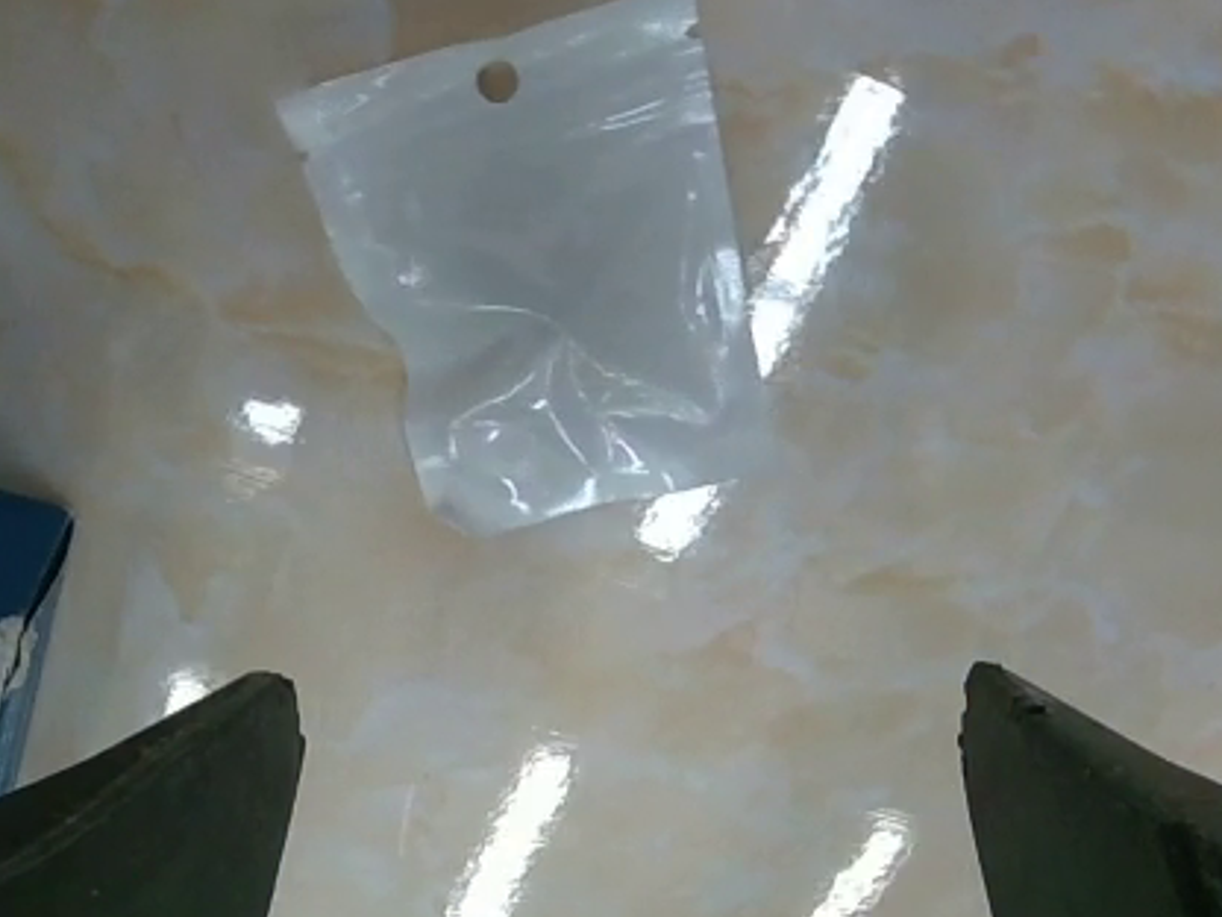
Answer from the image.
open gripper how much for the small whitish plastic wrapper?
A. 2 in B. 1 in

A. 2 in

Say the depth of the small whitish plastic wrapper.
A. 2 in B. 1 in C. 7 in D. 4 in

C. 7 in

